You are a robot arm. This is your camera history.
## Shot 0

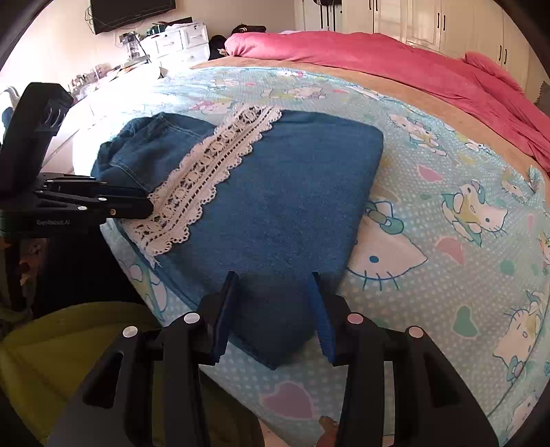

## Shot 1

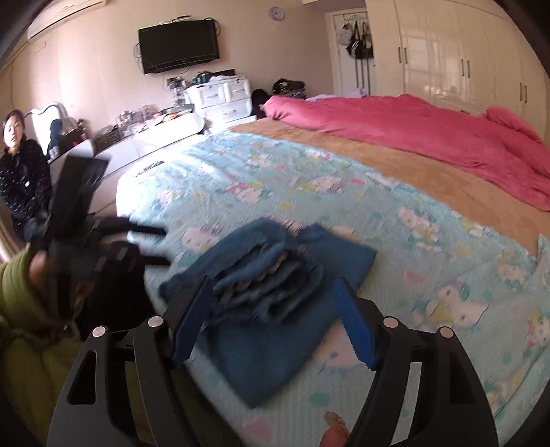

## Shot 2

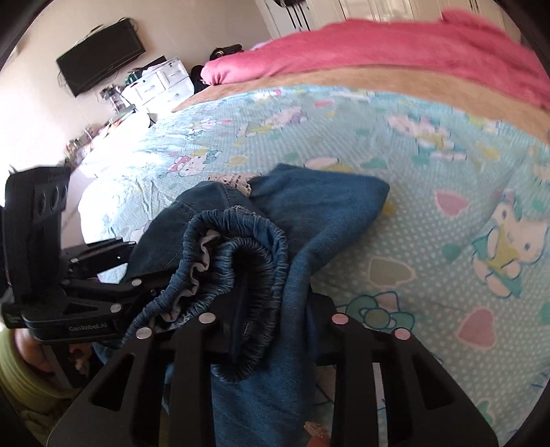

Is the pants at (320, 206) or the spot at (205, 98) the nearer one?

the pants at (320, 206)

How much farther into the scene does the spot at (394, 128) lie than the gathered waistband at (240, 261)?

0.102 m

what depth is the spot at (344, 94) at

0.317 m

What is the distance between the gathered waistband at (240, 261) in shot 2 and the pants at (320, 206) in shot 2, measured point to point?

0.070 m

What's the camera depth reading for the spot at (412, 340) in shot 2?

0.057 m

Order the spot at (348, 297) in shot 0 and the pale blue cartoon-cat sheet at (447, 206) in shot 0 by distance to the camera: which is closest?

the spot at (348, 297) in shot 0

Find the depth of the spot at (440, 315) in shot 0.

0.098 m

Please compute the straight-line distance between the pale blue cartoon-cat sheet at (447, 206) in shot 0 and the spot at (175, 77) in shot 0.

0.961 m

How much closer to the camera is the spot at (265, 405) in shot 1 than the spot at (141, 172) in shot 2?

0.279 m

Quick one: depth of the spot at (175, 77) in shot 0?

0.641 m

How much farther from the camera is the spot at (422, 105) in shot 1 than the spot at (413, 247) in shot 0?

0.619 m

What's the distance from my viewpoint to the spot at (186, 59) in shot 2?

1.568 m

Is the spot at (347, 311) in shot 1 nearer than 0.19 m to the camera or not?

yes

